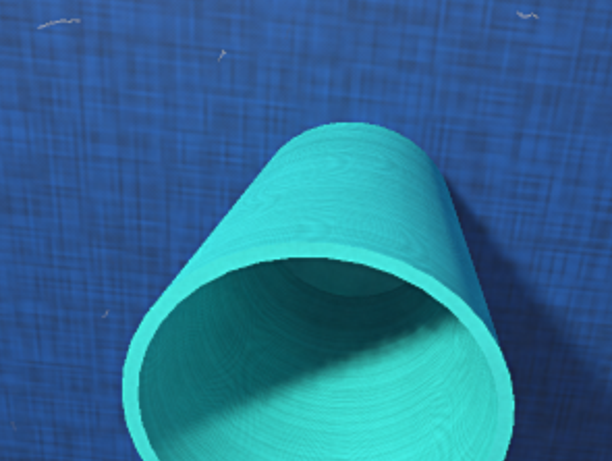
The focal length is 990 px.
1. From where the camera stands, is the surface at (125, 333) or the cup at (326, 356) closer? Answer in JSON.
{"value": "cup at (326, 356)"}
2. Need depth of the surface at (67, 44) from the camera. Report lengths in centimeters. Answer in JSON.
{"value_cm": 25.4}
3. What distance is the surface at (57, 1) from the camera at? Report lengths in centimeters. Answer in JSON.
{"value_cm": 24.9}
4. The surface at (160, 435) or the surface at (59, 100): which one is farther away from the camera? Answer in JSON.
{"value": "surface at (59, 100)"}
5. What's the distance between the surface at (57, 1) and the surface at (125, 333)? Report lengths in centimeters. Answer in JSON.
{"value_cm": 9.6}
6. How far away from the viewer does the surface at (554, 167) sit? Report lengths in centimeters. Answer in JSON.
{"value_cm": 25.2}
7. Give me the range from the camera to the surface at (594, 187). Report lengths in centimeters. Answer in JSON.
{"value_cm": 25.3}
